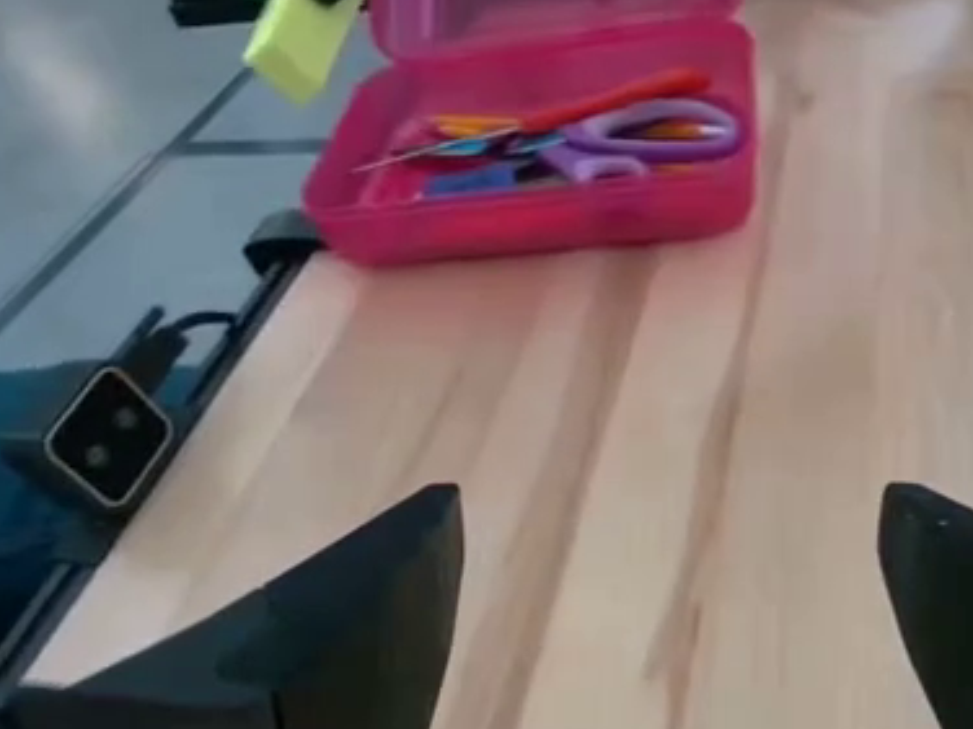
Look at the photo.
### Splitting the image with a vertical line between the blue eraser at pixel x=495, y=182 and the yellow eraser at pixel x=301, y=32, is the blue eraser at pixel x=495, y=182 in the left or right part?
1: right 2: left
1

### In a swap of the yellow eraser at pixel x=301, y=32 and the blue eraser at pixel x=495, y=182, is the blue eraser at pixel x=495, y=182's trip across the image toward the right or left?
1: right 2: left
2

### If the yellow eraser at pixel x=301, y=32 and the blue eraser at pixel x=495, y=182 swapped places, would the yellow eraser at pixel x=301, y=32 end up closer to the camera than it is now?
1: no 2: yes
1

